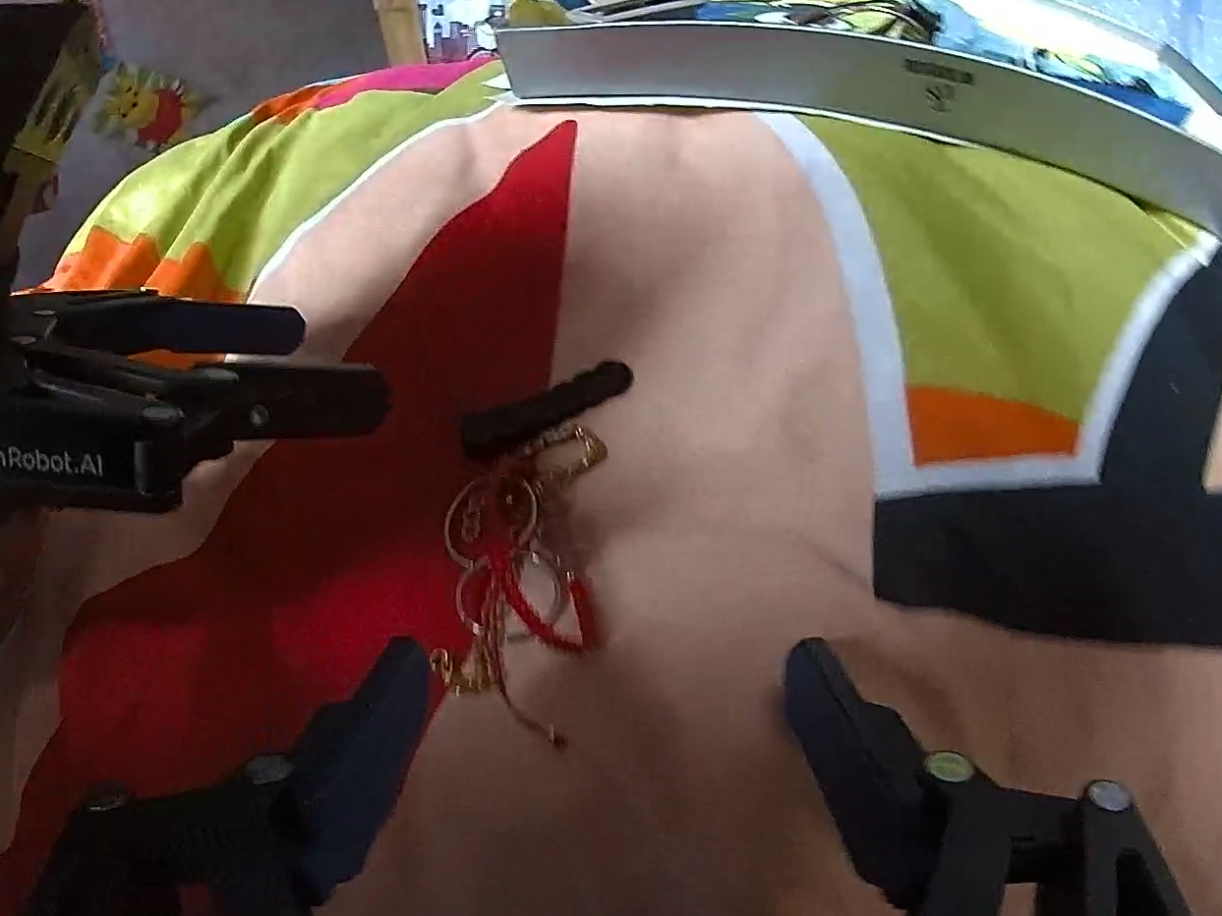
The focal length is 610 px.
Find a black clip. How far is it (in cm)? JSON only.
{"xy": [548, 411], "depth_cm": 18.9}
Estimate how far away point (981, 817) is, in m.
0.06
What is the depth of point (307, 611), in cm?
15.9
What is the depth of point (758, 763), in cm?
11.4
